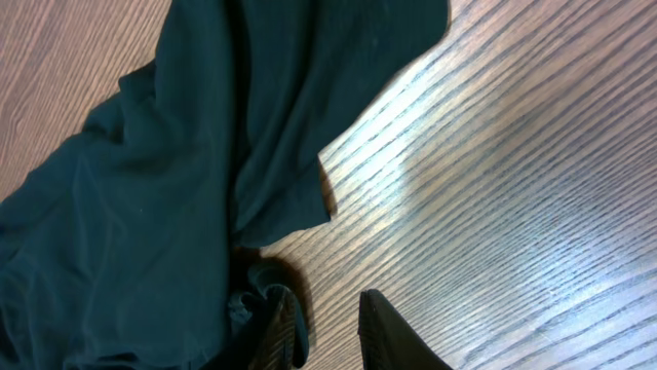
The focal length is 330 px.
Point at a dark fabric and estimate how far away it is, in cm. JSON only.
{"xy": [181, 180], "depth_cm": 23.0}
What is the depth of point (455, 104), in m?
0.175
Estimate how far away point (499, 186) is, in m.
0.178
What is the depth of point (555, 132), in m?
0.163
